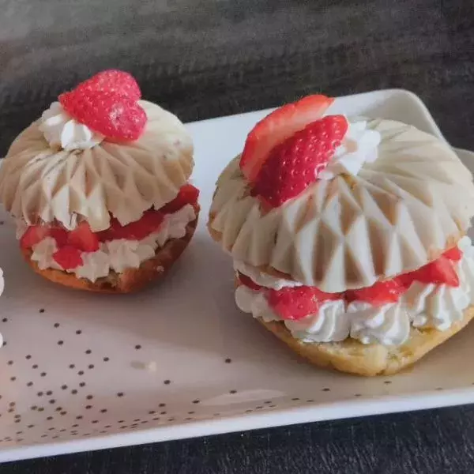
Work out how far the red strawberry at [299, 160] is from the camera's viewpoint. Use cm. A rough figure will do. Say it as you would aloud. twenty-six centimetres
How long do you think the red strawberry at [299, 160] is (cm)? A rough figure will do. Say it as you would aloud. three centimetres
